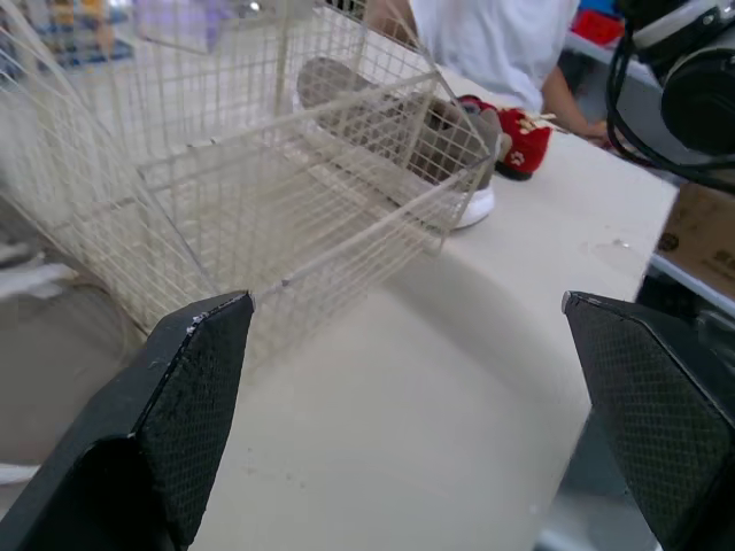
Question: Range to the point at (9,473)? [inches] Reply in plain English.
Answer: Close to 8.4 inches.

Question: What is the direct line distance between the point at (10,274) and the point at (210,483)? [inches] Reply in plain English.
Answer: My estimate is 8.9 inches.

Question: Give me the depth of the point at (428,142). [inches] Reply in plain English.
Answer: It's roughly 15.5 inches from the lens.

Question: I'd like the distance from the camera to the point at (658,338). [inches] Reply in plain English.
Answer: That's 2.8 inches.

